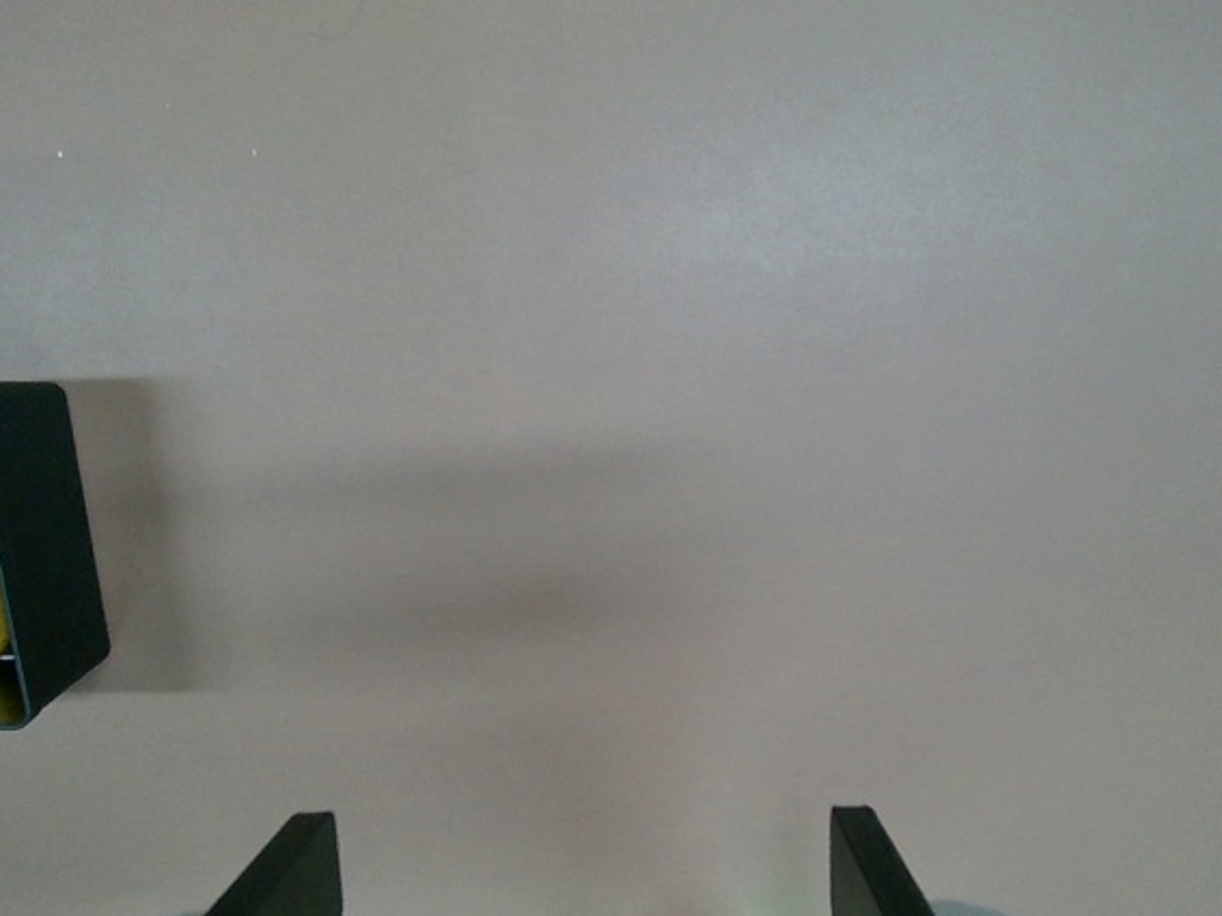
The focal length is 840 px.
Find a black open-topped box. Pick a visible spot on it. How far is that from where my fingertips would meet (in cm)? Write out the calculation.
Where the fingertips would meet: pixel (586, 824), depth ≈ 16.4 cm
Black open-topped box: pixel (11, 447), depth ≈ 55.9 cm
Ahead = object depth - fingertip depth = 55.9 - 16.4 = 39.5 cm
Right of the fingertips ≈ -41.5 cm
Down from the fingertips ≈ -10.9 cm
Total distance = sqrt(ahead^2 + right^2 + down^2) = sqrt(39.5^2 + (-41.5)^2 + (-10.9)^2) = 58.3 cm
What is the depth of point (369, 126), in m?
0.570
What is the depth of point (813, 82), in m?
0.551
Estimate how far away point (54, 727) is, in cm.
69.2
